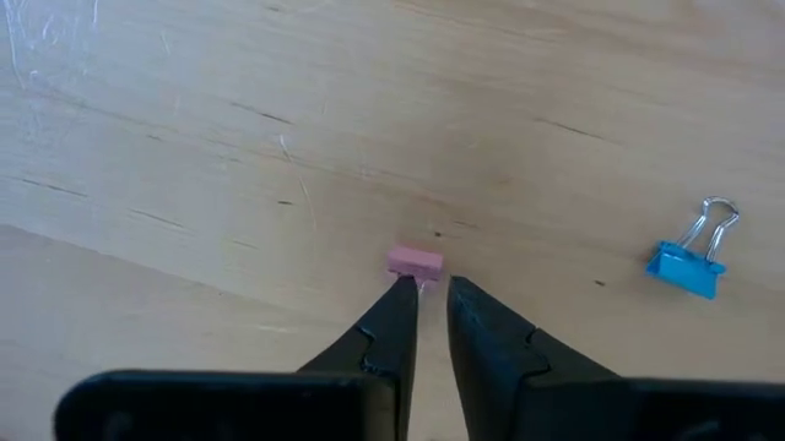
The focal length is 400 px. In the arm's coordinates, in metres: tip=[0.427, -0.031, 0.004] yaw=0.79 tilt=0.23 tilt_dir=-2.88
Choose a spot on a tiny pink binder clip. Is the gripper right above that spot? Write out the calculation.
Tiny pink binder clip: at (416, 260)
Where the gripper would land: (436, 281)
Error right in the image ≈ -0.006 m
Error up in the image ≈ 0.006 m
Image right, in the arm's axes = (cos(yaw), sin(yaw)) = (cos(0.79), sin(0.79)) = (0.704, 0.710)
Image up, in the arm's axes = (-sin(yaw), cos(yaw)) = (-0.710, 0.704)
Move = error right * image right + error up * image up = -0.006 * (0.704, 0.710) + 0.006 * (-0.710, 0.704) = (-0.008, 0.000) m
New position = tip + move = (0.427, -0.031) + (-0.008, 0.000) = (0.419, -0.031) m
Distance to move = sqrt((-0.008)^2 + 0.000^2) = 0.008 m
Lined up (within 0.02 m)? 0.008 < 0.02, so yes
